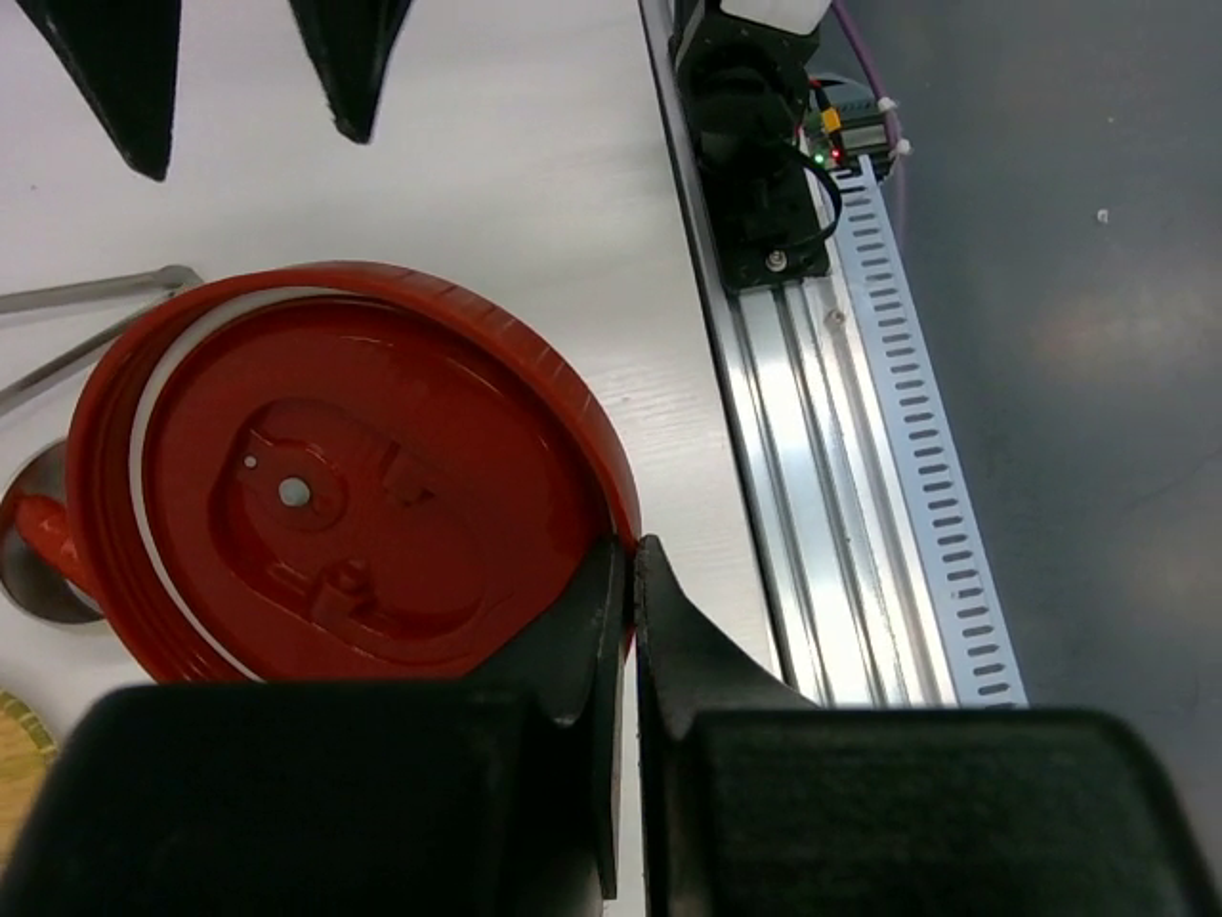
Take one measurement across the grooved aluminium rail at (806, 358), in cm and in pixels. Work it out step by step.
True span ~ 13.1 cm
Endpoints: (722, 383), (919, 327)
Span in the image = sqrt((919 - 722)**2 + (383 - 327)**2) = 205 px
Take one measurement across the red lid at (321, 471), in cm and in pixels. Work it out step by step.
True span ~ 11.1 cm
Endpoints: (69, 474), (626, 468)
Span in the image = sqrt((626 - 69)**2 + (474 - 468)**2) = 557 px
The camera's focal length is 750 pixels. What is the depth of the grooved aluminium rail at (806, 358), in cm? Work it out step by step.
Distance from the camera = focal length * true span / span in the image = 750 * 13.1 / 205 = 47.9 cm
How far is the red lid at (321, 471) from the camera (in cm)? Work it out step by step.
Distance from the camera = focal length * true span / span in the image = 750 * 11.1 / 557 = 14.9 cm
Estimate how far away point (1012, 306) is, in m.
0.480
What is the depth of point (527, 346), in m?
0.134
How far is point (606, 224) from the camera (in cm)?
49.9
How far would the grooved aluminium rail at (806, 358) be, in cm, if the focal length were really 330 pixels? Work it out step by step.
Distance from the camera = focal length * true span / span in the image = 330 * 13.1 / 205 = 21.1 cm
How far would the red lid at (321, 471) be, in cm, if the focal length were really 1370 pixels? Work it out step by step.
Distance from the camera = focal length * true span / span in the image = 1370 * 11.1 / 557 = 27.3 cm
